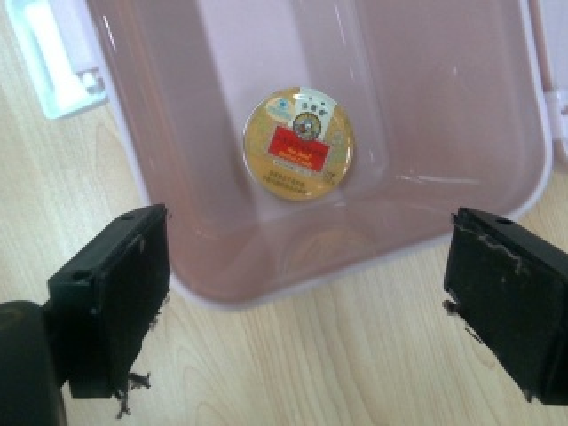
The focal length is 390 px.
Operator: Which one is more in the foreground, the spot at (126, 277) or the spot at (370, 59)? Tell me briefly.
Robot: Looks like the spot at (126, 277).
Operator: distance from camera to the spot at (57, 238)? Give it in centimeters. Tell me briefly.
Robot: I'd say 24.4 cm.
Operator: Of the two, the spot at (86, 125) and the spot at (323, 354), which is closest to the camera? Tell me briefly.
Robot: The spot at (86, 125) is the nearer one.
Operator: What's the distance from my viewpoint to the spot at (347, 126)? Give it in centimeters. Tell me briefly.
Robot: Approximately 24.5 cm.
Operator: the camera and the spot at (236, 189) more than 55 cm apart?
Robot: Nope.
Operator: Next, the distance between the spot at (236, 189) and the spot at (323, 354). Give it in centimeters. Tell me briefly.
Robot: ~13.8 cm
